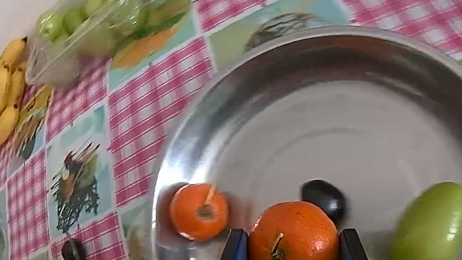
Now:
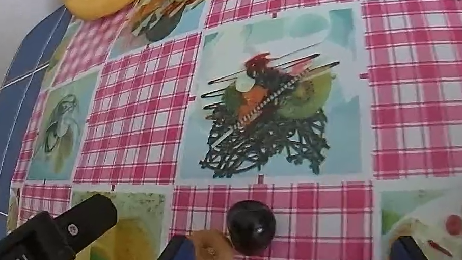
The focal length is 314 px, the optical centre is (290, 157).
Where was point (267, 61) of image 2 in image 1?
[72, 156]
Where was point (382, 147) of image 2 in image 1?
[119, 188]
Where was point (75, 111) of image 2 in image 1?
[0, 218]
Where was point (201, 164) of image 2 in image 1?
[57, 228]
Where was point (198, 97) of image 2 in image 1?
[50, 189]
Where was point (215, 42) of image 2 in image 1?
[51, 151]
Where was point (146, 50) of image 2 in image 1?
[24, 166]
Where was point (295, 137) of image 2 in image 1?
[87, 198]
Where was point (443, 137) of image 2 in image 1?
[145, 170]
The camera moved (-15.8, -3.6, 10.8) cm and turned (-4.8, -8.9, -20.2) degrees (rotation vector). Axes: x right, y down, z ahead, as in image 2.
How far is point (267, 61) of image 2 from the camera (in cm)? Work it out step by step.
Match in image 1: (72, 156)
Lens distortion: too large to triangulate
Depth ≈ 20.2 cm
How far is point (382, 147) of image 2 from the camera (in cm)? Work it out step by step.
Match in image 1: (119, 188)
Lens distortion: too large to triangulate
Depth ≈ 16.0 cm
